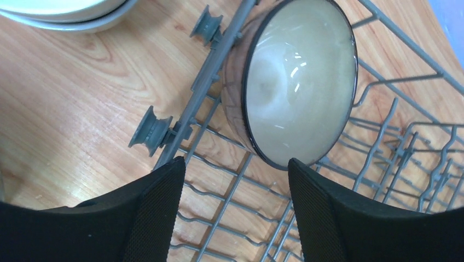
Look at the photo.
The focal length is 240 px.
The orange patterned bowl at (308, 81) is at a depth of 21.3 cm.
In the left-right direction, the orange patterned bowl is displaced from the claw by 6.4 cm to the right.
